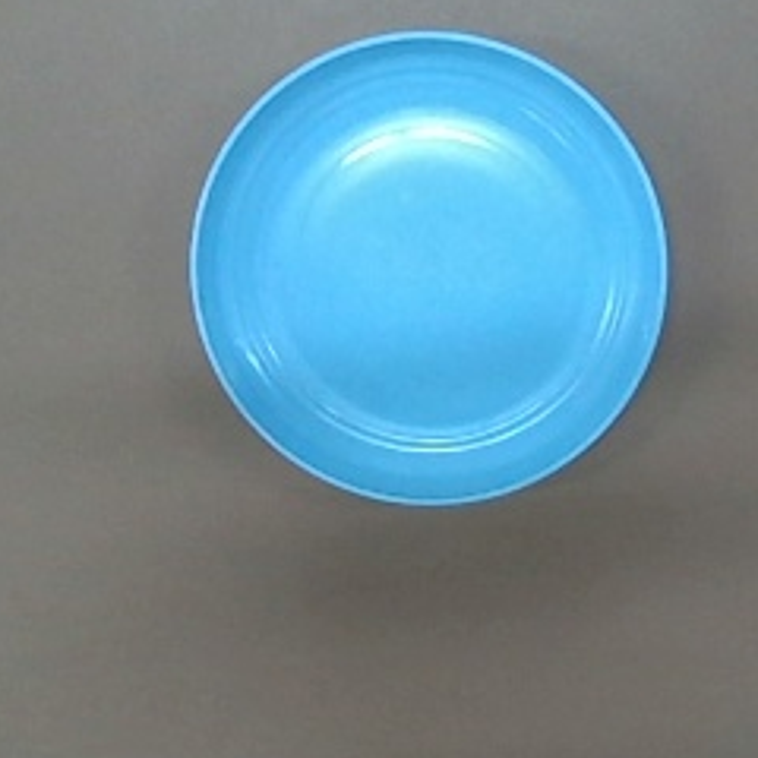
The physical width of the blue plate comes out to 19 cm.
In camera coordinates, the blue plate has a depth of 52 cm.
